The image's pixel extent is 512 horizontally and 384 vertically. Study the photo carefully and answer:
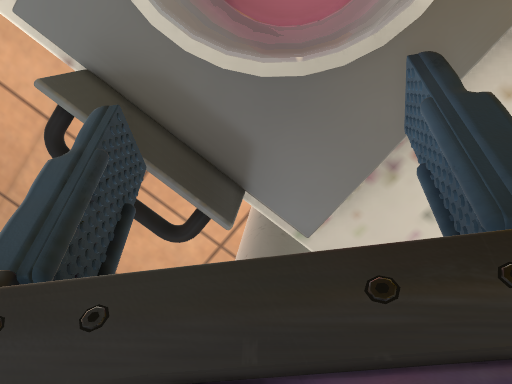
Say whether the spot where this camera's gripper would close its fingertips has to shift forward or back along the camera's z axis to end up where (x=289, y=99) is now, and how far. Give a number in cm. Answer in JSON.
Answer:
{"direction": "forward", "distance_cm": 9.6}

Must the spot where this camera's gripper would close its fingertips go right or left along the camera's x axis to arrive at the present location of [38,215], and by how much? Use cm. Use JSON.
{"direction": "left", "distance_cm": 5.6}

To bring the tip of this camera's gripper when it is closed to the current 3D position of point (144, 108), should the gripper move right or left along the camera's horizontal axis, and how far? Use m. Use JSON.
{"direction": "left", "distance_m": 0.069}

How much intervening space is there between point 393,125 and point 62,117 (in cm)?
17.9

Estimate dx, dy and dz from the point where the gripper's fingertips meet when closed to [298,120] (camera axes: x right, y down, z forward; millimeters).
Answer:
(22, -15, 99)

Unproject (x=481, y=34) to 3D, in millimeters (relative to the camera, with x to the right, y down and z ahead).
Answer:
(116, -81, 225)

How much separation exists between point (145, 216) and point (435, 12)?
0.613 feet

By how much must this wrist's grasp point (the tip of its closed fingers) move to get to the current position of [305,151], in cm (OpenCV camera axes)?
(2.6, 0.2, 10.5)

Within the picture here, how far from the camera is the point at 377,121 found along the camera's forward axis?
0.246 metres

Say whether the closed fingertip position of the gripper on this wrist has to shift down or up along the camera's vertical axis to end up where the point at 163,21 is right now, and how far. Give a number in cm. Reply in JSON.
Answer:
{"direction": "up", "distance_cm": 1.8}

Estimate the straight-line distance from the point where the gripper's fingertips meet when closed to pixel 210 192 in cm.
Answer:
9.4

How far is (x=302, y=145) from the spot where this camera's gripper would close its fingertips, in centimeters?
10.7

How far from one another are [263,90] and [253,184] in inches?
2.25

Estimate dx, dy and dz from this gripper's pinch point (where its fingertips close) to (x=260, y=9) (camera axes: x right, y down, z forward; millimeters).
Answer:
(-1, -41, 9)

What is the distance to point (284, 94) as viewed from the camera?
24.6 centimetres

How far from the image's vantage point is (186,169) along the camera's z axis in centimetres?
23.9

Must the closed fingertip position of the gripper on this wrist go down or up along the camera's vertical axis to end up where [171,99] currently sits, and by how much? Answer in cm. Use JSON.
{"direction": "up", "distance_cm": 2.8}

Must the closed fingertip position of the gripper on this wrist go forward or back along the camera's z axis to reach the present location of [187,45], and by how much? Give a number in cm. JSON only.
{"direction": "back", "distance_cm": 3.8}

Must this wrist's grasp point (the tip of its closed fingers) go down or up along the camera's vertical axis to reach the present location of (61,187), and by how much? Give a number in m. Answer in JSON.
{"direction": "down", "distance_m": 0.025}

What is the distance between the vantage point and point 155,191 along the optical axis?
1255 millimetres
